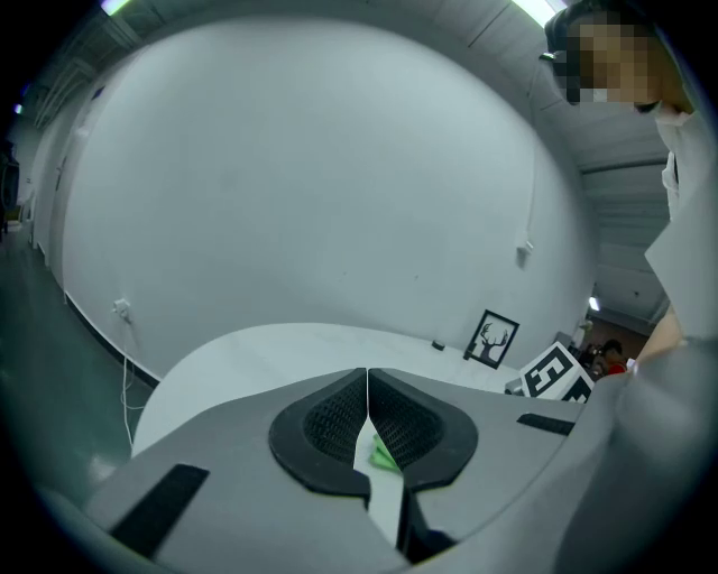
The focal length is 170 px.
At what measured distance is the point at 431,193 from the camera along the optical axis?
52.9 centimetres

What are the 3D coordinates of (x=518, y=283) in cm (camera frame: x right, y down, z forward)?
(80.7, -1.6, 68.7)

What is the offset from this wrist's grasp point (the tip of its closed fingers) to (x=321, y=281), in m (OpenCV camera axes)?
(-0.135, -0.067, 0.416)

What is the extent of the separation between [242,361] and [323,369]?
13.9cm

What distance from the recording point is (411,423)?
0.216ft

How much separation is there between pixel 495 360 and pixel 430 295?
0.387 metres

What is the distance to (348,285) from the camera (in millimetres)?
544

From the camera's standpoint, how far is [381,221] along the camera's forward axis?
0.522 m

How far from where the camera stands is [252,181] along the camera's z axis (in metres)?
0.425

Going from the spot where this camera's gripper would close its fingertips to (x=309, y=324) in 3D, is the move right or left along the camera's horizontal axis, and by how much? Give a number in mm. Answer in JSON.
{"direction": "left", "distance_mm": 145}

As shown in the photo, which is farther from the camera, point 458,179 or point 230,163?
point 458,179

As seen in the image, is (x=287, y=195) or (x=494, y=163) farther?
(x=494, y=163)

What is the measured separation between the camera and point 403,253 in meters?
0.556

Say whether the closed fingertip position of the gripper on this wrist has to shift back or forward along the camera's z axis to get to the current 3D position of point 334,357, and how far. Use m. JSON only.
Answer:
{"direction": "forward", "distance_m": 0.230}

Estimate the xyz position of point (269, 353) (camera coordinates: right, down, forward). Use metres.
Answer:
(-0.161, 0.119, 0.265)

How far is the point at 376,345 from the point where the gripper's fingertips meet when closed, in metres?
0.365

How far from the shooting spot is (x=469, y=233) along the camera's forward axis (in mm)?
585

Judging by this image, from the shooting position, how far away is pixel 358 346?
416 millimetres

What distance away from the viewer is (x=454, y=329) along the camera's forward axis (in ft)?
2.149

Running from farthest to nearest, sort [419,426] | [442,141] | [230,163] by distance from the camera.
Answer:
1. [442,141]
2. [230,163]
3. [419,426]

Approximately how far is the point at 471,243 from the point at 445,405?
2.308 feet

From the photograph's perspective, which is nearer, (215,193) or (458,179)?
(215,193)

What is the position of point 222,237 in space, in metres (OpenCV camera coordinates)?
(-0.442, -0.156, 0.440)

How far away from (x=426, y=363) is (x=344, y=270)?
374 millimetres

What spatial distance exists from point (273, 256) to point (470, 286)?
74.3 cm

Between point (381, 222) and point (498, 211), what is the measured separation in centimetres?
55.5

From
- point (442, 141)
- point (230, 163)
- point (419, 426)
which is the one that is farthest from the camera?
point (442, 141)
